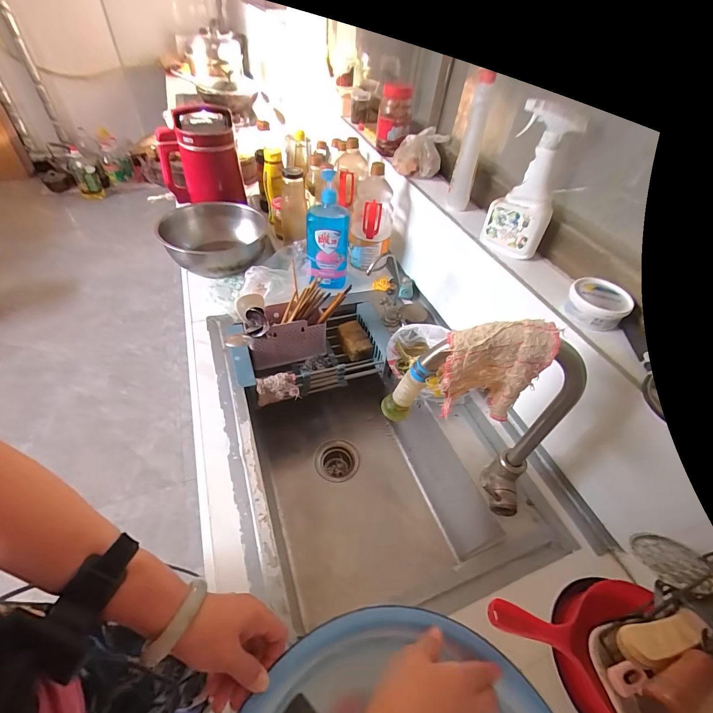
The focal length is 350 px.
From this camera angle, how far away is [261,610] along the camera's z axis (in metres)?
0.356

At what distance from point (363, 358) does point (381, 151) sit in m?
0.625

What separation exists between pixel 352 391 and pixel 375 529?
1.213ft

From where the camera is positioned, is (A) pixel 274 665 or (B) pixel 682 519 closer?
(A) pixel 274 665

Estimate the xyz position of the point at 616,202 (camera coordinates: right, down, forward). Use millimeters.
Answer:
(439, -260, 588)

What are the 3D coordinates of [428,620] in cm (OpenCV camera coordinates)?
(8.1, 29.7, 39.3)

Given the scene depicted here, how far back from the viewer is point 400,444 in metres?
0.913

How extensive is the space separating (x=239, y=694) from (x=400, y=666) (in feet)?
0.545

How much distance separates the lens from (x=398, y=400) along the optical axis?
1.560ft

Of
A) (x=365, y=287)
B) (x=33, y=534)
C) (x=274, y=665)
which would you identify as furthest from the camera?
(x=365, y=287)

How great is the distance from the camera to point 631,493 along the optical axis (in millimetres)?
519

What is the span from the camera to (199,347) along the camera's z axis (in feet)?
2.652

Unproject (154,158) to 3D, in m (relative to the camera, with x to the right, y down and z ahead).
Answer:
(-0.765, -0.749, 1.321)

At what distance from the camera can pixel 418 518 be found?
78.3 cm

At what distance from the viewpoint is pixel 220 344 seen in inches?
32.02

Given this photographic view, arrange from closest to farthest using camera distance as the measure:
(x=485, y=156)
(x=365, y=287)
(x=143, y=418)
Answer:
(x=485, y=156), (x=365, y=287), (x=143, y=418)

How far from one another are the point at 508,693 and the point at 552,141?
0.732 metres

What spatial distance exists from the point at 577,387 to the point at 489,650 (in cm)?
31.2

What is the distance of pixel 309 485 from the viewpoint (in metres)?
0.832

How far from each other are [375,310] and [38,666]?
2.689 ft

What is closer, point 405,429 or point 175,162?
point 405,429

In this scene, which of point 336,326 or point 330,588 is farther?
point 336,326

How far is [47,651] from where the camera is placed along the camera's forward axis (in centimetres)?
26.7
